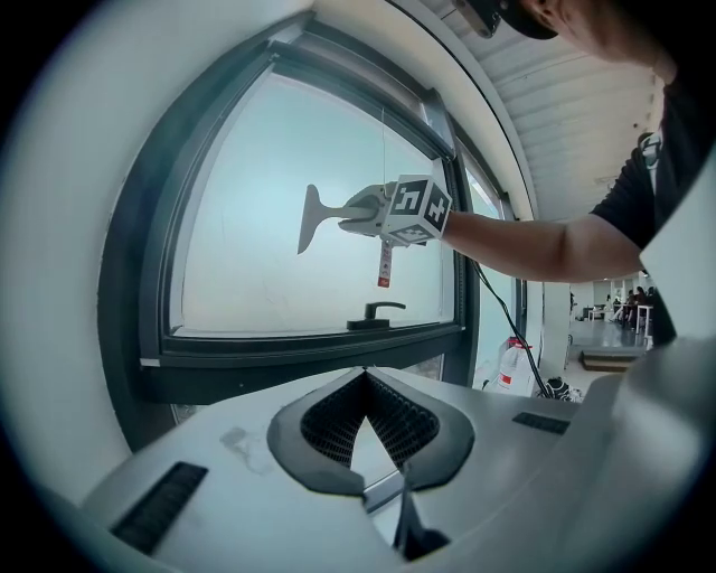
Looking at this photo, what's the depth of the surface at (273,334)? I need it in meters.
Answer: Approx. 0.276 m.
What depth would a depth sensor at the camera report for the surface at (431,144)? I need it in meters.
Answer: Approx. 0.544 m.
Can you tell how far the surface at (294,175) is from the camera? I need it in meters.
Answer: Approx. 0.335 m.
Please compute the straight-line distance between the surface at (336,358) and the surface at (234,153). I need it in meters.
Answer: Approx. 0.480 m.
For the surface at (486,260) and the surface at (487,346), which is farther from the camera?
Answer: The surface at (487,346).
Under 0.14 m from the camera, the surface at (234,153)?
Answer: No.
